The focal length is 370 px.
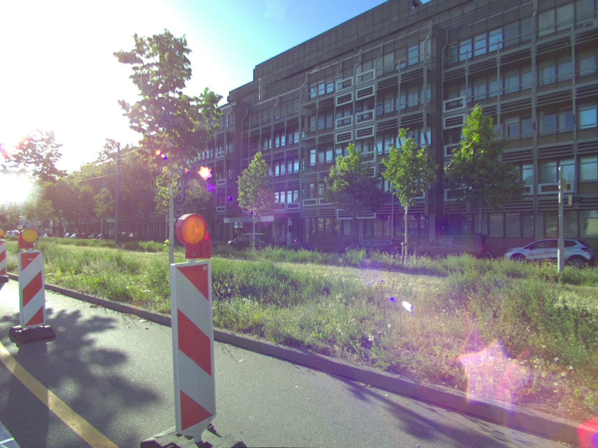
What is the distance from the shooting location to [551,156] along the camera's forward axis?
102ft

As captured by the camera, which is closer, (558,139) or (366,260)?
(366,260)

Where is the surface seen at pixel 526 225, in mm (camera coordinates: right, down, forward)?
(18887, 126, 32518)

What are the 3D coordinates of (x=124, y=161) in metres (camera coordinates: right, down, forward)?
(-28.45, -10.00, 58.97)

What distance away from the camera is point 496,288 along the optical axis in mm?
6538

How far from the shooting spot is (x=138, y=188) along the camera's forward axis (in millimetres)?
65392

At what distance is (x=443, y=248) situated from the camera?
2440 cm

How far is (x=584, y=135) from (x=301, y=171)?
25.6 metres

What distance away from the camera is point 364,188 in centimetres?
3092

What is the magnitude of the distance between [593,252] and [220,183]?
44.6 meters

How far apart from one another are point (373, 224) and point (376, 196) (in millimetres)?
8151

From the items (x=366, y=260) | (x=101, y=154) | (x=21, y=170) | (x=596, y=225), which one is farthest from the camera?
(x=101, y=154)

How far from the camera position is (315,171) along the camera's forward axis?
4428 centimetres

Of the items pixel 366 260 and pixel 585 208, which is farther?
pixel 585 208

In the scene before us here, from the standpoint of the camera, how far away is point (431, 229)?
1372 inches

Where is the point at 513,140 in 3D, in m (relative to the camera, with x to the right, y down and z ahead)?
(18.08, -6.85, 32.91)

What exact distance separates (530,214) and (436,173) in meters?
20.6

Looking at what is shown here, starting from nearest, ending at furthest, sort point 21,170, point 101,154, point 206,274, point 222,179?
point 206,274, point 21,170, point 222,179, point 101,154

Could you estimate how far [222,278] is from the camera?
318 inches

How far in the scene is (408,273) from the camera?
13075 mm

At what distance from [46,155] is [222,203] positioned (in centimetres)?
4252

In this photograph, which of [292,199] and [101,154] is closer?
[292,199]

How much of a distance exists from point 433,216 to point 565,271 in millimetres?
23126
